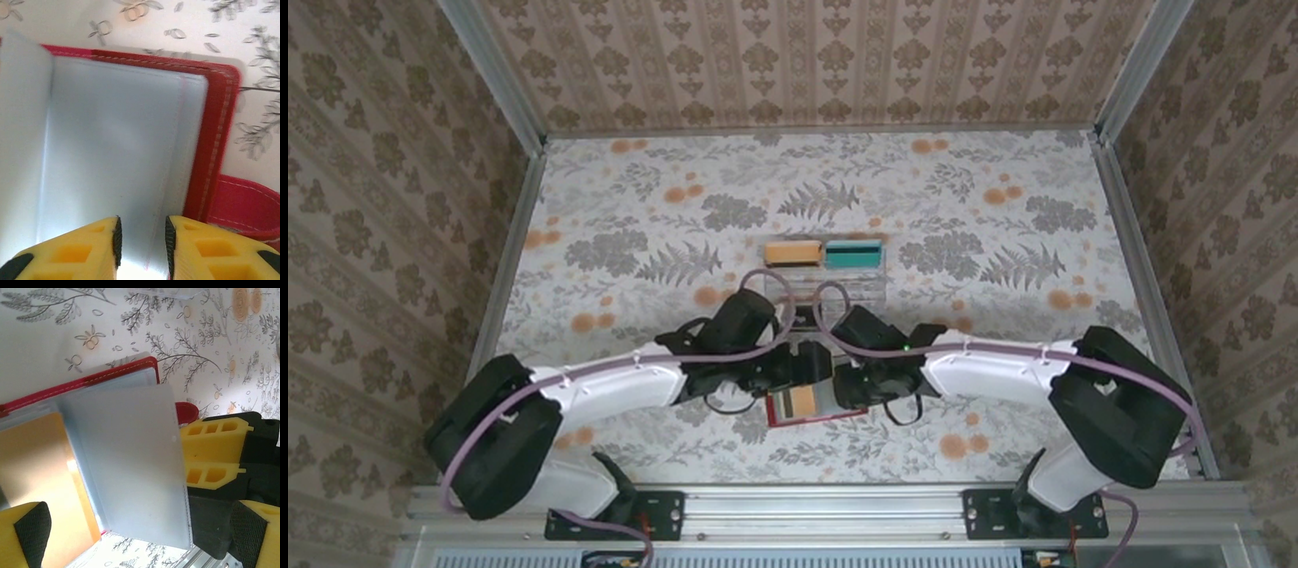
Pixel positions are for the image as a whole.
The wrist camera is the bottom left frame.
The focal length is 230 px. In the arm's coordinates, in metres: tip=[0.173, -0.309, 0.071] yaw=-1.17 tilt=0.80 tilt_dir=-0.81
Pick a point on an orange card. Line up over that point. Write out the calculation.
Orange card: at (23, 463)
Where the gripper would land: (83, 479)
Error right in the picture: about -0.030 m
Error up in the picture: about 0.017 m
Picture right, in the arm's axes = (cos(yaw), sin(yaw)) = (cos(-1.17), sin(-1.17)) = (0.390, -0.921)
Picture up, in the arm's axes = (-sin(yaw), cos(yaw)) = (0.921, 0.390)
Move = error right * picture right + error up * picture up = -0.030 * (0.390, -0.921) + 0.017 * (0.921, 0.390) = (0.004, 0.034) m
Goal = tip + move = (0.173, -0.309) + (0.004, 0.034) = (0.177, -0.275) m
Length of the move = sqrt(0.004^2 + 0.034^2) = 0.034 m
Lined up already (within 0.02 m)? 0.034 >= 0.02, so no
